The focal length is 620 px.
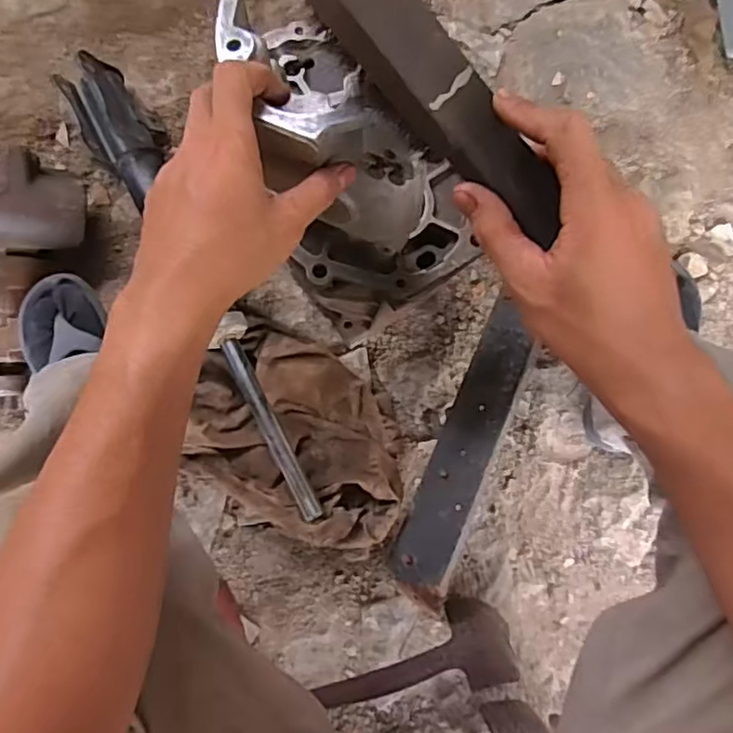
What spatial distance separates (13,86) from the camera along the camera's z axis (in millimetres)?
780

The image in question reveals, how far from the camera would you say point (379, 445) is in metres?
0.742

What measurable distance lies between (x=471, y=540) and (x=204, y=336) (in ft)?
1.921

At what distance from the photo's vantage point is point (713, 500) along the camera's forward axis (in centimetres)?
28.5

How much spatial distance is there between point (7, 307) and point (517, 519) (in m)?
0.673

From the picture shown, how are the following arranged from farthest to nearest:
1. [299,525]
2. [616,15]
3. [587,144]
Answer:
[616,15], [299,525], [587,144]

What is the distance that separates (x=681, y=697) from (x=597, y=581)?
1.453 ft

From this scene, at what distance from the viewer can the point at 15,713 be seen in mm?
219

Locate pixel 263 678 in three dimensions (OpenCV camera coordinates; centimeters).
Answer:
(-6.0, 18.2, 36.9)

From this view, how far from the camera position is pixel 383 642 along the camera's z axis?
75.4 centimetres

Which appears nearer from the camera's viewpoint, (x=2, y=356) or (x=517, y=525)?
(x=2, y=356)

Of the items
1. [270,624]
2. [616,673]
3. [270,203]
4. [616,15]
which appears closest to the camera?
[270,203]

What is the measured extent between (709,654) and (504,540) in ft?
1.411

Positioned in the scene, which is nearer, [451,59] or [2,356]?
[451,59]

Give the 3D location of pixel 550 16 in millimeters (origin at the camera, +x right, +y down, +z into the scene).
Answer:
(249, -475, 835)

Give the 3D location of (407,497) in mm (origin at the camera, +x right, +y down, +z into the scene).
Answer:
(50, 159, 768)

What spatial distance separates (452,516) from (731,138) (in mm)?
656

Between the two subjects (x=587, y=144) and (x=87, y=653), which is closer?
(x=87, y=653)

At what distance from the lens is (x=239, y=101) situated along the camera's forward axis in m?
0.301

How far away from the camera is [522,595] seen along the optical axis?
0.782 meters

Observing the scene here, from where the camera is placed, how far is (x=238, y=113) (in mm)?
300

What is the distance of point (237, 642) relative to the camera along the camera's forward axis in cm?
35.6

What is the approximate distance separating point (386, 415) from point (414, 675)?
29.2 cm
